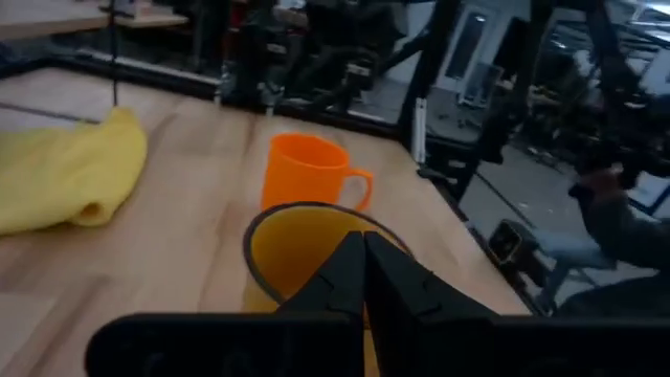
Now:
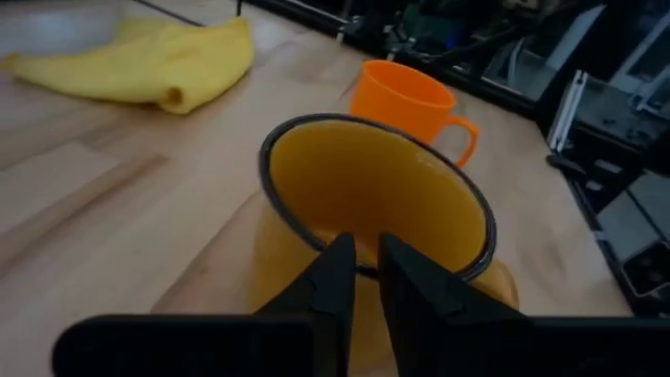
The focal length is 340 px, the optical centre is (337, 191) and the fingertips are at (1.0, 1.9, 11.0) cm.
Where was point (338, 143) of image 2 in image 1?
[287, 229]
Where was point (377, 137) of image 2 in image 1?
[316, 216]
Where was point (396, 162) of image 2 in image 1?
[334, 231]
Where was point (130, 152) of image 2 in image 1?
[64, 282]
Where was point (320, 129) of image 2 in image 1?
[276, 220]
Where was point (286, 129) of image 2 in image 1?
[254, 228]
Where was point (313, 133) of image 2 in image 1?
[273, 225]
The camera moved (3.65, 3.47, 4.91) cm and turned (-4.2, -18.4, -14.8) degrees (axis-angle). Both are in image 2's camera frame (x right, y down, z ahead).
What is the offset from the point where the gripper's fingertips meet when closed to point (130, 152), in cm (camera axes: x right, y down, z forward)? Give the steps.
Same point in image 1: (64, 282)
Lens distortion: small
Corrected for the turn = (64, 282) rotated by (4.2, 18.4, 14.8) degrees = (204, 196)
Disparity in x = 204 - 130 = 74 px
Pixels from centre = 204 - 337 = -133 px
Depth = (focal length * move right - pixels from centre * move ahead) / disparity = (340 * 3.65 - (-133) * 4.91) / 74 = (1241 - (-653.03)) / 74 = 1894.03 / 74 = 25.6 cm
Right of the camera ~ -15.8 cm
Down from the camera ~ -3.0 cm
From the fingertips = (right, down, depth) - fingertips = (-15.8, -3.0, 25.6) - (1.0, 1.9, 11.0) = (-16.8, -4.9, 14.6) cm
Between the fingers? no
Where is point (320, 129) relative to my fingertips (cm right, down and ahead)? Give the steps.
Same point in image 1: (276, 220)
Lens distortion: small
Corrected for the turn = (276, 220) rotated by (4.2, 18.4, 14.8) degrees = (383, 193)
Disparity in y = 193 - 129 = 64 px
Pixels from centre = 193 - 191 = 2 px
Depth = (focal length * move down - pixels from centre * move ahead) / disparity = (340 * 3.47 - 2 * 4.91) / 64 = (1179.8 - 9.82) / 64 = 1169.98 / 64 = 18.3 cm
Right of the camera = (x - centre x) * depth / focal length = (320 - 337) * 18.3 / 340 = -0.9 cm
Down from the camera = (y - centre y) * depth / focal length = (129 - 191) * 18.3 / 340 = -3.3 cm
From the fingertips = (right, down, depth) - fingertips = (-0.9, -3.3, 18.3) - (1.0, 1.9, 11.0) = (-1.9, -5.2, 7.3) cm
Between the fingers? no
